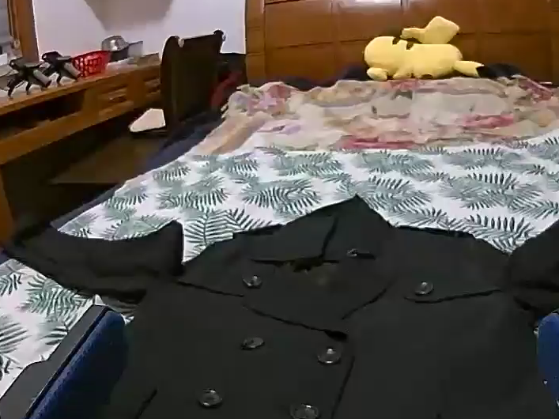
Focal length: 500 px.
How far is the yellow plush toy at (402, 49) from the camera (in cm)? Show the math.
Physical size ≈ 34.8 cm
Edges: (365, 52), (455, 45)
Size in pixels = √((455 - 365)² + (52 - 45)²) = 90 px
Depth = focal length × physical size / size in pixels = 500 × 34.8 / 90 = 193.3 cm
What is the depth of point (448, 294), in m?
0.535
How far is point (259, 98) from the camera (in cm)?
182.1
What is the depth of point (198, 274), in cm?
61.8
